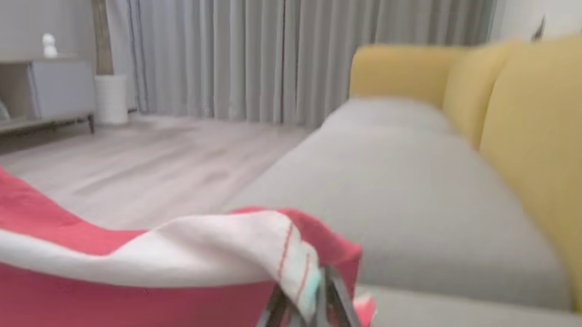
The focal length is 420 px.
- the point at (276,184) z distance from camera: 0.83 metres
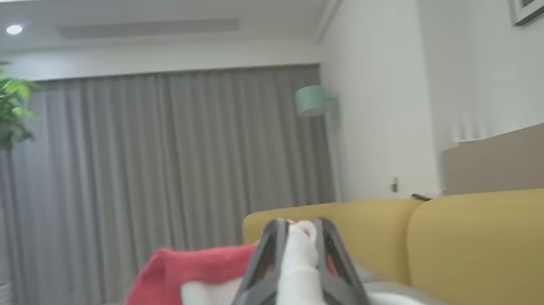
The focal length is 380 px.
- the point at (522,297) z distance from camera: 0.86 metres
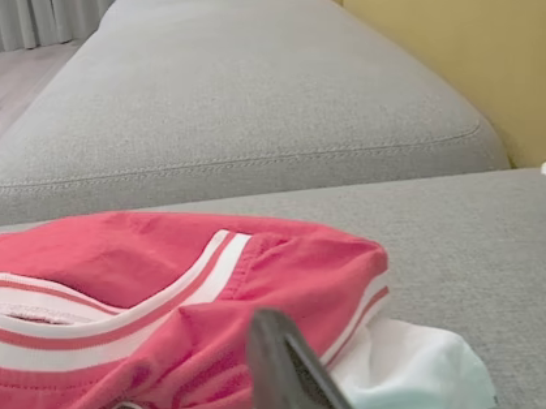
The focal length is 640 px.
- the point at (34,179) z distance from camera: 0.66 metres
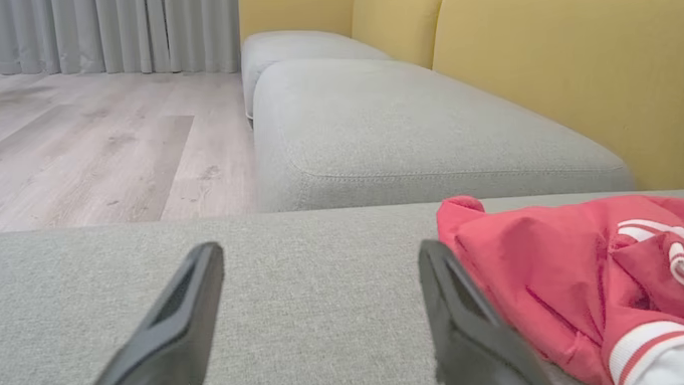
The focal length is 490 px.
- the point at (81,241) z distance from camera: 0.38 metres
